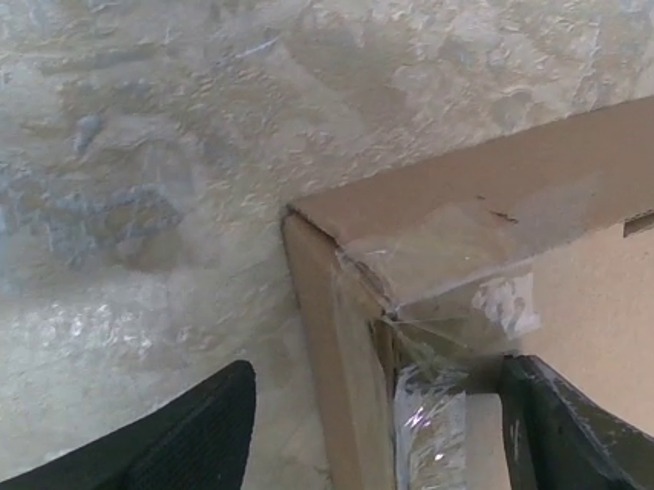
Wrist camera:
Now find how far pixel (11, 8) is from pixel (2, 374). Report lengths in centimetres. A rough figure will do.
8
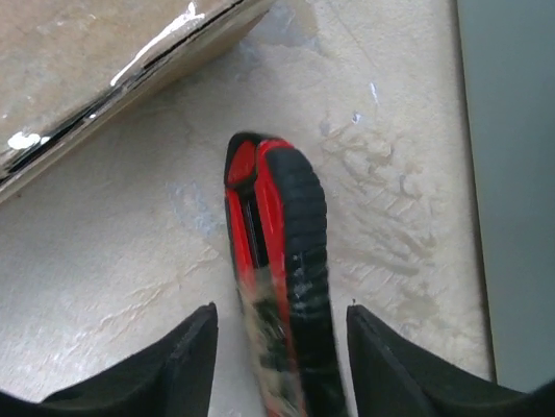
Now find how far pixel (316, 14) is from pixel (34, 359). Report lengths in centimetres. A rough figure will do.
16
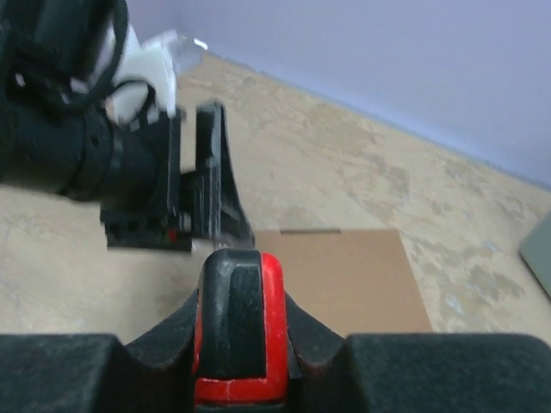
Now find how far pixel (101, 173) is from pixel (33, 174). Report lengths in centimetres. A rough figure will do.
4
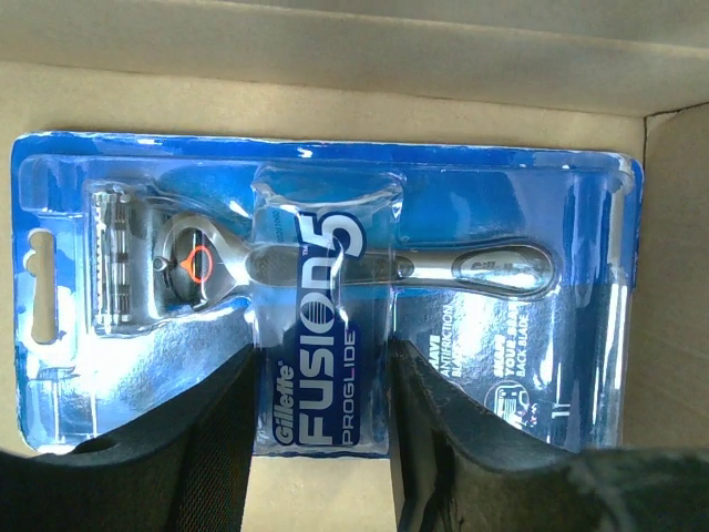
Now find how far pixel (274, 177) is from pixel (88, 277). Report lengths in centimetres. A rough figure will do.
7
